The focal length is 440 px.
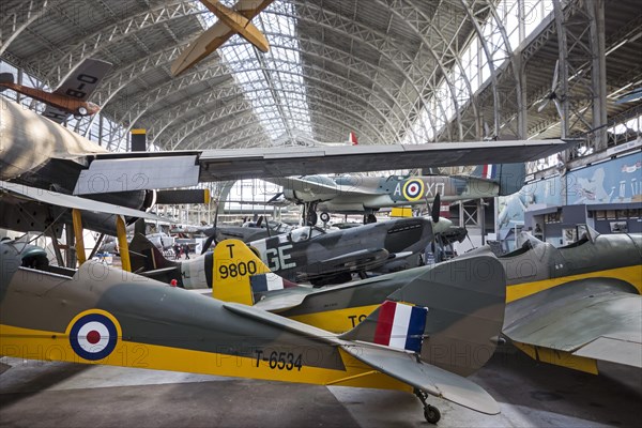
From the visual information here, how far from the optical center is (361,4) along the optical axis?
24.0 metres

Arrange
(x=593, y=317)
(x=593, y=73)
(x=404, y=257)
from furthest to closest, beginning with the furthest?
(x=593, y=73)
(x=404, y=257)
(x=593, y=317)

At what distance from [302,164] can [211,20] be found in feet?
85.6

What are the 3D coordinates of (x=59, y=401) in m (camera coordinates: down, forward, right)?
(1.73, 4.03, -2.42)

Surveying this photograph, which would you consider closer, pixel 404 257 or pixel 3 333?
pixel 3 333

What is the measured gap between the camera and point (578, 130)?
24.7 metres

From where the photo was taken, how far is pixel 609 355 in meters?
3.09

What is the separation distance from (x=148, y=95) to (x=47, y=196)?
33.2 meters

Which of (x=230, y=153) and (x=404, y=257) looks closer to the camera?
(x=230, y=153)

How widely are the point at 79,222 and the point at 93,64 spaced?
25.8 ft

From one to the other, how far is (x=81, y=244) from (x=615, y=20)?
17.7 meters

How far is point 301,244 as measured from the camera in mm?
9578

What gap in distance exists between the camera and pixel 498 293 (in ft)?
11.2

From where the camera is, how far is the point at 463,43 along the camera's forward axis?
2306 centimetres

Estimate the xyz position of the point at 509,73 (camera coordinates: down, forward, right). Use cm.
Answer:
(-598, 1855, 802)

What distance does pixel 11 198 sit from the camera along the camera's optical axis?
399 centimetres

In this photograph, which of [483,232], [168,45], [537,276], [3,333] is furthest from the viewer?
[168,45]

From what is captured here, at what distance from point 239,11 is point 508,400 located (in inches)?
515

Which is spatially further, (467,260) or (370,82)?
(370,82)

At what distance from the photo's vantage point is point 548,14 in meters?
14.9

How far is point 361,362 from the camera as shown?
121 inches

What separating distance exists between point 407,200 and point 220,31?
30.2 feet

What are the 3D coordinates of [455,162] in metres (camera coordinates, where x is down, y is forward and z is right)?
(-0.74, 6.20, 1.91)
